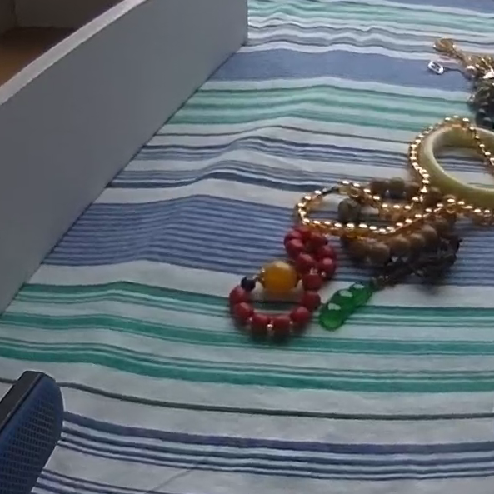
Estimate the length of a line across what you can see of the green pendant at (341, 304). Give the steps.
Actual size: about 3.3 cm
Edges: (320, 324), (368, 282)
Size in pixels = sqrt((368 - 320)^2 + (324 - 282)^2) = 64 px
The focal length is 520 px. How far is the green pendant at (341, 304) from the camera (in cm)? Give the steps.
Distance from the camera = focal length * actual size / size in pixels = 520 * 3.3 / 64 = 26.8 cm
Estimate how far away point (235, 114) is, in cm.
37.8
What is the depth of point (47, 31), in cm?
49.9
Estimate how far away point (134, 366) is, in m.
0.231
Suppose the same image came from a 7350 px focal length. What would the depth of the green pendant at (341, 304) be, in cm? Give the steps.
Distance from the camera = focal length * actual size / size in pixels = 7350 * 3.3 / 64 = 379.0 cm
